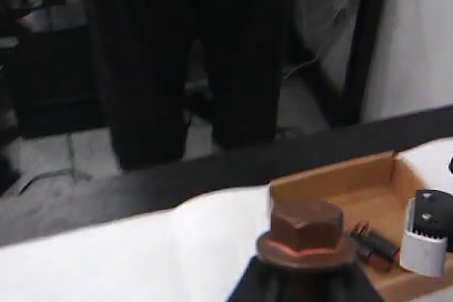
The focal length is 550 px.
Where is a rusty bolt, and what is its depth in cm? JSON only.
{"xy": [305, 239], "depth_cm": 10.0}
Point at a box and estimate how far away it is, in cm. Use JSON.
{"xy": [372, 189], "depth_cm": 62.5}
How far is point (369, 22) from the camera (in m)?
1.567
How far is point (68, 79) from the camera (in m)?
1.685
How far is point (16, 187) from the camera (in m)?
1.609
